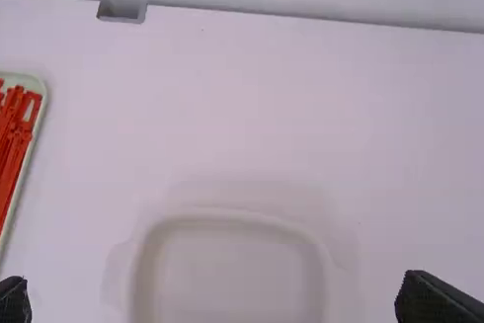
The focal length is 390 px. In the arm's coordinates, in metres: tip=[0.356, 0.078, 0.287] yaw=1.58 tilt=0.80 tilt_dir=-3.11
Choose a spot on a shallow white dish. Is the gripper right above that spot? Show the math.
Shallow white dish: pixel (232, 292)
Spot straight below the gripper: (224, 294)
Error right in the image: about 0.008 m
Error up in the image: about 0.002 m
Image right, in the arm's axes = (cos(yaw), sin(yaw)) = (cos(1.58), sin(1.58)) = (-0.009, 1.000)
Image up, in the arm's axes = (-sin(yaw), cos(yaw)) = (-1.000, -0.009)
Move = error right * image right + error up * image up = 0.008 * (-0.009, 1.000) + 0.002 * (-1.000, -0.009) = (-0.002, 0.008) m
Target = tip + move = (0.356, 0.078) + (-0.002, 0.008) = (0.354, 0.086) m
Length of the move = sqrt((-0.002)^2 + 0.008^2) = 0.008 m
Lined up (within 0.02 m)? 0.008 < 0.02, so yes
